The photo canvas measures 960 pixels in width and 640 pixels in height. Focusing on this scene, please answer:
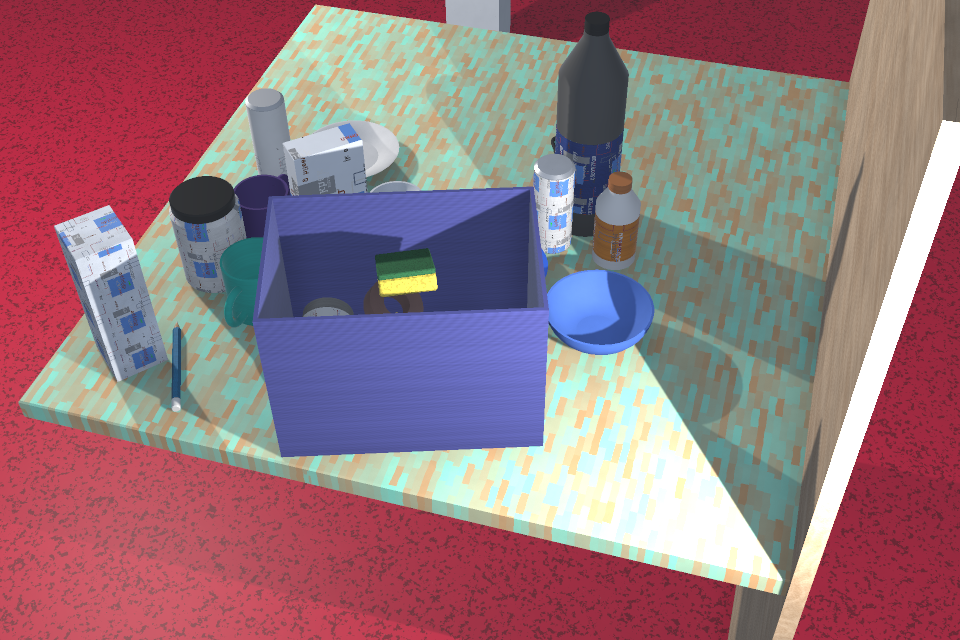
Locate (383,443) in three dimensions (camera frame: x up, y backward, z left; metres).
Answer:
(-0.140, -1.323, 0.110)

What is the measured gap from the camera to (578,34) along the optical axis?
3662 millimetres

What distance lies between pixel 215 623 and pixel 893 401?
59.81 inches

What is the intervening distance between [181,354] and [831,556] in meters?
1.43

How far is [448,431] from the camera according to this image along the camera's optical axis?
131.3cm

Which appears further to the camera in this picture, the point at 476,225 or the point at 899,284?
the point at 476,225

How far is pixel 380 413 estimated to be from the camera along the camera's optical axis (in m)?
1.29

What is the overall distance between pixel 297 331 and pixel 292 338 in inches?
0.46

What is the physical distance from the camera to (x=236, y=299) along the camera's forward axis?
1.46 metres

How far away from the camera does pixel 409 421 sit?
129.8cm

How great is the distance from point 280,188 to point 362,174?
5.37 inches

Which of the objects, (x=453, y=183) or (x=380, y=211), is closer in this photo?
(x=380, y=211)

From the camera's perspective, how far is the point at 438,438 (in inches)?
52.02

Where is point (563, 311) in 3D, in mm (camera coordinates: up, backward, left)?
(11, -1475, -106)

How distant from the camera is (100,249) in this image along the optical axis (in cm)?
128.7

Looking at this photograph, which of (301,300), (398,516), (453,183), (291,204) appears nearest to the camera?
(291,204)

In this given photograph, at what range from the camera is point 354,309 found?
4.736 ft

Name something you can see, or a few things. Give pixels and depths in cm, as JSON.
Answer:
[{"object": "can", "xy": [554, 201], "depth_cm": 150.1}, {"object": "pencil", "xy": [176, 368], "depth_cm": 141.8}]
